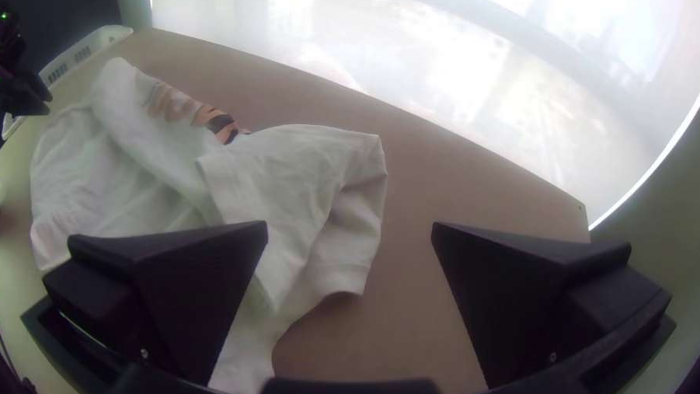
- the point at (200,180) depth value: 0.237 metres
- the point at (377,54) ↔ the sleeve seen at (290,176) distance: 0.471 metres
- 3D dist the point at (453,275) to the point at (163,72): 0.564 metres
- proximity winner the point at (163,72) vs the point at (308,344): the point at (308,344)
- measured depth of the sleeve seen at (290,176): 0.239 metres
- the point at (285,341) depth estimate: 0.206 metres
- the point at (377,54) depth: 0.564 metres
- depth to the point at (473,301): 0.077 metres
